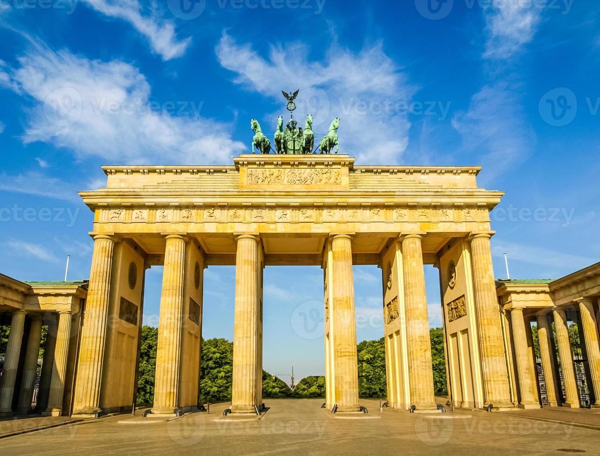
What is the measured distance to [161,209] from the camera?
31625 mm

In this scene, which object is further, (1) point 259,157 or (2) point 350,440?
(1) point 259,157

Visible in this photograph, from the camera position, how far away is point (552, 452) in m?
12.8

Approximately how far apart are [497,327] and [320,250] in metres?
14.9

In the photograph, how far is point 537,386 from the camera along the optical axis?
3703 centimetres

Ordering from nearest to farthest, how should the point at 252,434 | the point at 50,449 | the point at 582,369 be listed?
the point at 50,449 < the point at 252,434 < the point at 582,369

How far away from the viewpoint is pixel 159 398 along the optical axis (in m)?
27.9

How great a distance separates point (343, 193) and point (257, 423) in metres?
15.7

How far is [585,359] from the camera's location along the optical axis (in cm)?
3469

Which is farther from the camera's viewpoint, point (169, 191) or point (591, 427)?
point (169, 191)

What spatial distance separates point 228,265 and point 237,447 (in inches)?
1006

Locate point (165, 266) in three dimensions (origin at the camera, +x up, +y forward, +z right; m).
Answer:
(-2.54, 30.75, -8.92)

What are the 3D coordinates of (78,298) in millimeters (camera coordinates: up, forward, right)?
(-5199, 34031, -16176)

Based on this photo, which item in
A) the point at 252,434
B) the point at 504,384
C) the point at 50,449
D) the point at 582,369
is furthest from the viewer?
the point at 582,369

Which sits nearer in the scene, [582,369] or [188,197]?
[188,197]

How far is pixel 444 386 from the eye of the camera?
63.6 meters

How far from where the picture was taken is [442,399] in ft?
144

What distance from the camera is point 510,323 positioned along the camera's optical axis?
3641 centimetres

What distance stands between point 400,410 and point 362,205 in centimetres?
1395

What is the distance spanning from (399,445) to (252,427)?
9023 mm

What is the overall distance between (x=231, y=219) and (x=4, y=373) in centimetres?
1765

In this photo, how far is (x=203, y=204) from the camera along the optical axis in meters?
31.4

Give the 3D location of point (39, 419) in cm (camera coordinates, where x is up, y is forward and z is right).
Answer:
(-1134, 2750, -1539)
